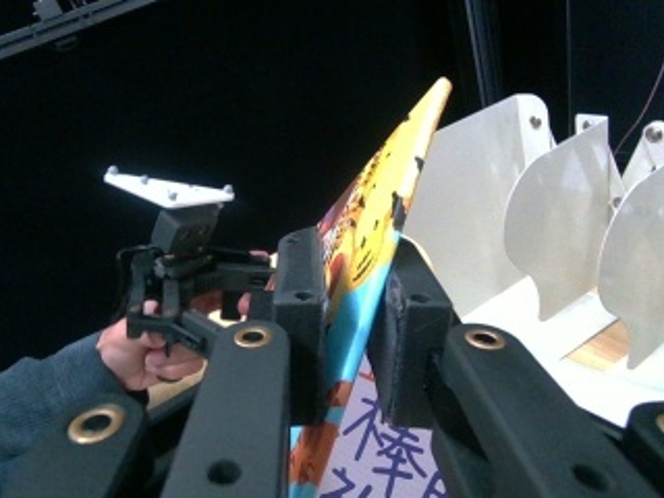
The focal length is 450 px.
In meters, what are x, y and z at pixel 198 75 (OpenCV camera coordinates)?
(-0.340, -0.439, 1.115)

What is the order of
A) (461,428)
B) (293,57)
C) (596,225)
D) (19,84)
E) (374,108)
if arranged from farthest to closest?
(374,108), (293,57), (19,84), (596,225), (461,428)

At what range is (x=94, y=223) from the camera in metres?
1.084

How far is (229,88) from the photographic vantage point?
116.1cm

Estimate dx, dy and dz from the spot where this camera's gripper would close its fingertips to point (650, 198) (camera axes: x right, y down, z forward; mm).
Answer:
(169, -34, 140)

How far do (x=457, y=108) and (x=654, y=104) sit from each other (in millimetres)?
537

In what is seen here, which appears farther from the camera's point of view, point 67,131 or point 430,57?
point 430,57

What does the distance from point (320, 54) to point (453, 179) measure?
1.024 metres

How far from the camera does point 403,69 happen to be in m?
1.400

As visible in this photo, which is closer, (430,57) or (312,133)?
(312,133)

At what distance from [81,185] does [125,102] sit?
0.228 metres

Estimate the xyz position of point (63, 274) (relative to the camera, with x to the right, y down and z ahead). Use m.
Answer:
(-0.681, 0.066, 1.091)

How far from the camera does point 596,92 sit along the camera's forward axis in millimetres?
1423

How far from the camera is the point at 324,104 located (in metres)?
1.303

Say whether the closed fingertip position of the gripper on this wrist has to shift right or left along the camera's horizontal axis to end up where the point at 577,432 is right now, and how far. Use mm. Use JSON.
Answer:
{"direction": "right", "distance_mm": 28}

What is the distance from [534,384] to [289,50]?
1.281 m

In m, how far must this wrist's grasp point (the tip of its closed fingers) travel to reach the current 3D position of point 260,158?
1.190

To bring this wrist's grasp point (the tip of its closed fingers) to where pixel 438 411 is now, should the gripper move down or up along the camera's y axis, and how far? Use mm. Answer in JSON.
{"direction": "down", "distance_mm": 21}

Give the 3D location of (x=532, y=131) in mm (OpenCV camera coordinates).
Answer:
(157, -92, 366)

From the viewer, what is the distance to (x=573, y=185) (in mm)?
316

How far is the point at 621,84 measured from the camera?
135.1cm

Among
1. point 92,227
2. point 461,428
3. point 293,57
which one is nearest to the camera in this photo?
point 461,428

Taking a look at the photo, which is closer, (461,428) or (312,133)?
(461,428)

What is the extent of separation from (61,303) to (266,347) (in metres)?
1.257

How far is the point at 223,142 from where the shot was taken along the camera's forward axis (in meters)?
1.191

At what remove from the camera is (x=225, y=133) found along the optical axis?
46.76 inches

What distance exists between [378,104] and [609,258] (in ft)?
4.034
